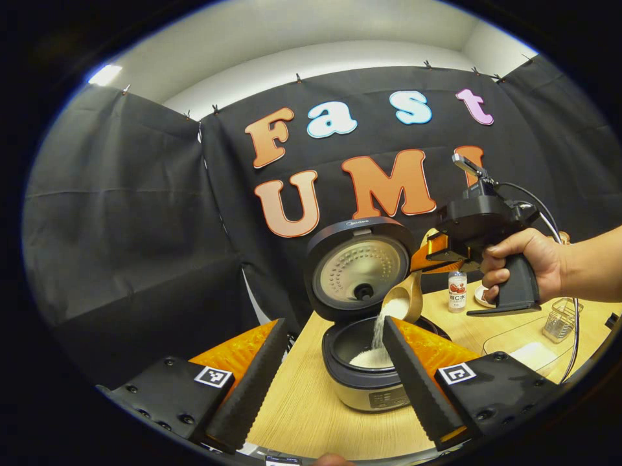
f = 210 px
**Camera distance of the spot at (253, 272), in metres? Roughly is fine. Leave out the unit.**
1.07

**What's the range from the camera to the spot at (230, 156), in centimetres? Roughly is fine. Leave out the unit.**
101

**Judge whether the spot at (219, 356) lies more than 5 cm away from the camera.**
yes

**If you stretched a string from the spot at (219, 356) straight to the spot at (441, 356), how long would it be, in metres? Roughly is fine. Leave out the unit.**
0.12

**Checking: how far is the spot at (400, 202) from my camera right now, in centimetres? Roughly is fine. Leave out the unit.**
75

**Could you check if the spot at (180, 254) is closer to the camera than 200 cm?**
yes

